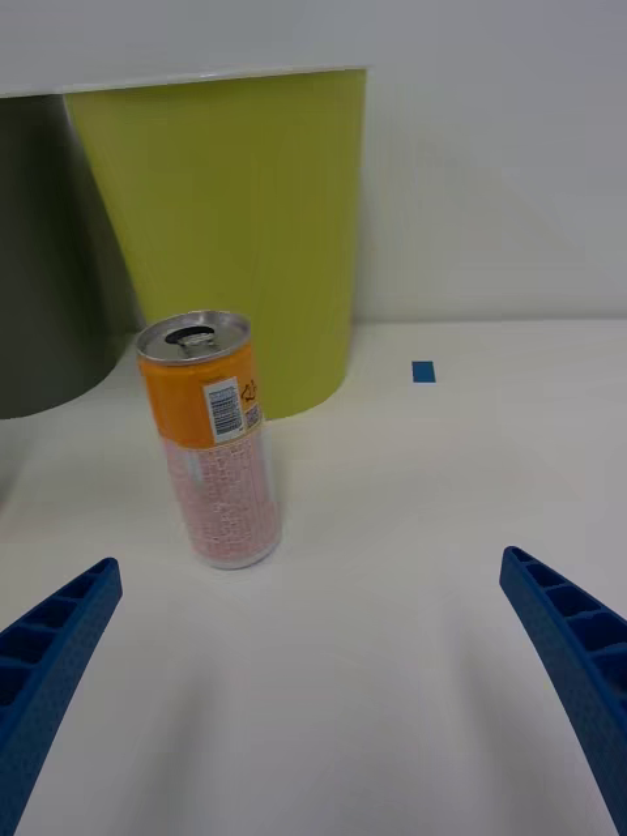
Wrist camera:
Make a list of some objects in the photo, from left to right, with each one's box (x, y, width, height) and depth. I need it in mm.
dark gray bin: [0, 95, 116, 323]; 419 mm
yellow-green bin: [65, 69, 301, 349]; 302 mm
orange pink can: [137, 311, 143, 257]; 212 mm
blue square: [411, 362, 25, 21]; 453 mm

